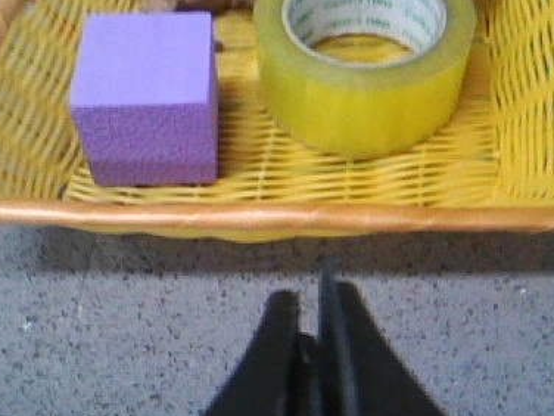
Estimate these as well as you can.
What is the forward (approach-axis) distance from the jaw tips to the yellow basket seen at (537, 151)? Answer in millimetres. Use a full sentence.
Along the gripper's pointing direction, the yellow basket seen at (537, 151) lies ahead of the fingertips by 215 millimetres.

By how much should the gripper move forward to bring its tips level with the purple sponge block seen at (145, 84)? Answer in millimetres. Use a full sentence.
The remaining forward travel before the fingers are even with the purple sponge block seen at (145, 84) is 205 millimetres.

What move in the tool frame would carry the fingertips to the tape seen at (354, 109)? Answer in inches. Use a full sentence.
Move the gripper 0.8 inches right, 1.2 inches down and 8.8 inches forward.

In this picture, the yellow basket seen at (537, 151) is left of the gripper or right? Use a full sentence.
To line up with the yellow basket seen at (537, 151), the gripper must shift right.

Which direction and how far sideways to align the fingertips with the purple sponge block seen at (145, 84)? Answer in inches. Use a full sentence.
The TCP must translate sideways to align with the purple sponge block seen at (145, 84), by 2.9 inches left.

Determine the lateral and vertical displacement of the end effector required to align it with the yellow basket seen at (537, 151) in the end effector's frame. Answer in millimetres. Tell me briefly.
It's 104 millimetres right and 49 millimetres down.

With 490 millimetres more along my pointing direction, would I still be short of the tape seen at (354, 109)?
no

